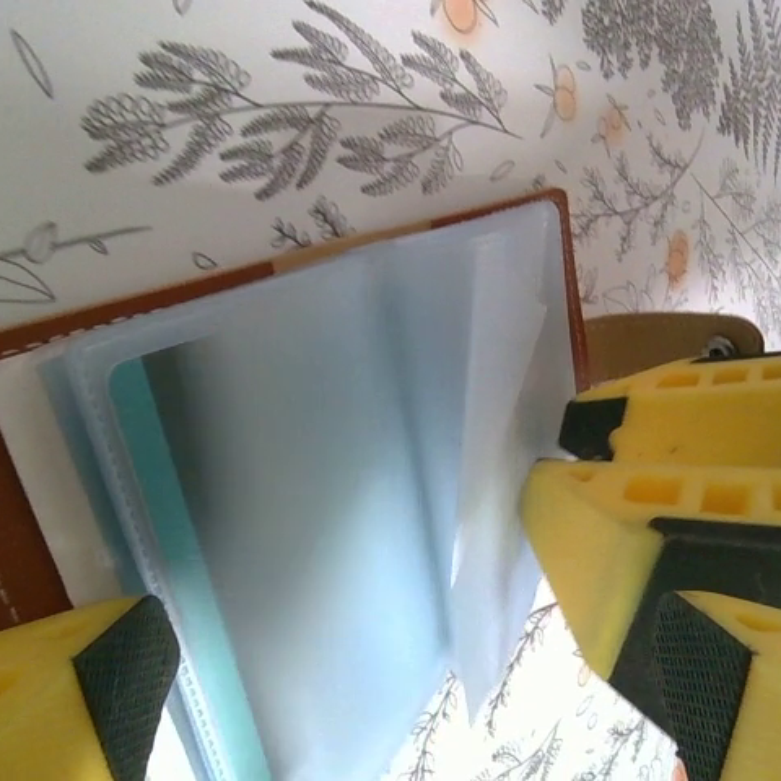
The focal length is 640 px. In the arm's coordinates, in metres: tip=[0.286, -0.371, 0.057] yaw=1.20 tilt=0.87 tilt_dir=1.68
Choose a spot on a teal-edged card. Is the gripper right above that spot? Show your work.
Teal-edged card: at (166, 537)
Going straight down, the gripper lands at: (271, 564)
Offset right in the image: about -0.019 m
Offset up in the image: about 0.011 m
Image right, in the arm's axes = (cos(yaw), sin(yaw)) = (cos(1.20), sin(1.20)) = (0.362, 0.932)
Image up, in the arm's axes = (-sin(yaw), cos(yaw)) = (-0.932, 0.362)
Move = offset right * image right + offset up * image up = -0.019 * (0.362, 0.932) + 0.011 * (-0.932, 0.362) = (-0.017, -0.014) m
Target = tip + move = (0.286, -0.371) + (-0.017, -0.014) = (0.269, -0.385) m
Length of the move = sqrt((-0.017)^2 + (-0.014)^2) = 0.022 m
Lined up (within 0.02 m)? 0.022 >= 0.02, so no
